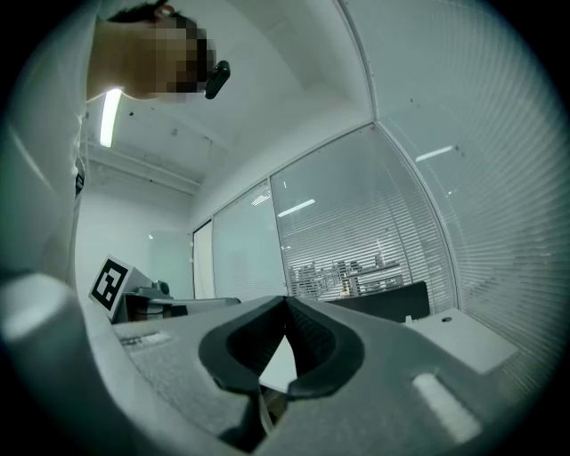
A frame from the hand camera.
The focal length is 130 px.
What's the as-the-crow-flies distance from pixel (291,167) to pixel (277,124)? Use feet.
3 feet
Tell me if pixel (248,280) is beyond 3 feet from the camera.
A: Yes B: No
A
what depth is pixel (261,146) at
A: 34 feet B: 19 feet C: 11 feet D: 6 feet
D
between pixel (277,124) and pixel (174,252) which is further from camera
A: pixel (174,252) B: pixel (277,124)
A
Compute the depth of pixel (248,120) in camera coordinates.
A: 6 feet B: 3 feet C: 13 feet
A
